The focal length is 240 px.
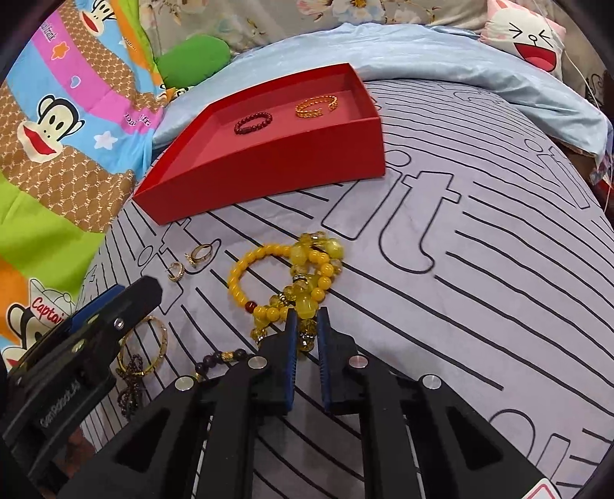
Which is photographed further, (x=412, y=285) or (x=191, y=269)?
(x=191, y=269)

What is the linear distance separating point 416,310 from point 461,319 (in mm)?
26

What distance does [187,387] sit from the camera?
0.06 m

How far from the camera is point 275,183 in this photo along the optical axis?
18.1 cm

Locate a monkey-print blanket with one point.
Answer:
[57,114]

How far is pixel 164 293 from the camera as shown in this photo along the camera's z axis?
6.89 inches

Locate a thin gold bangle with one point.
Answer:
(147, 345)

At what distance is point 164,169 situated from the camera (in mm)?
236

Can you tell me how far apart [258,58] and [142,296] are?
0.87 m

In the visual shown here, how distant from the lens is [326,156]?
15.6cm

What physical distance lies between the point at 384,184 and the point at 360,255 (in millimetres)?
65

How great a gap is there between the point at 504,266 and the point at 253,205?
194mm

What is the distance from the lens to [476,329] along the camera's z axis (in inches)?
3.85

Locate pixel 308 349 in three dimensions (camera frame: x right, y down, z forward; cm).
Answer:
(0.0, 4.8, 12.0)

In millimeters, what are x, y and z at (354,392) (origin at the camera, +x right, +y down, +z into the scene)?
(15, 43, 68)

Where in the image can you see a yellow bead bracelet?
(291,268)

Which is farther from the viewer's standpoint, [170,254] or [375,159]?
[170,254]

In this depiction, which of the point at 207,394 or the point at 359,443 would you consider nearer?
the point at 207,394

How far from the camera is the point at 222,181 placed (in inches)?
7.00

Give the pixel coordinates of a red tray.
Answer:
(268,169)

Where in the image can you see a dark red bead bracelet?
(253, 122)

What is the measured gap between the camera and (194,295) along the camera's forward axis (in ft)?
0.54
